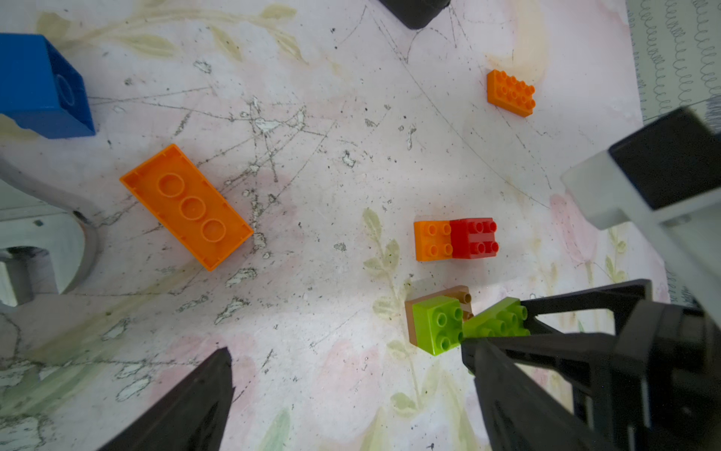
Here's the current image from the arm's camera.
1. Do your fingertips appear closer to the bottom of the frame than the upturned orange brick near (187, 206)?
yes
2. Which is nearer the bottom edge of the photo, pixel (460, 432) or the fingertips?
pixel (460, 432)
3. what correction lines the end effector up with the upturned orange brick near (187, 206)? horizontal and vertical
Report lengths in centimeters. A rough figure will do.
9 cm to the left and 3 cm up
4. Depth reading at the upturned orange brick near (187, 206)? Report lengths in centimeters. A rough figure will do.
14 cm
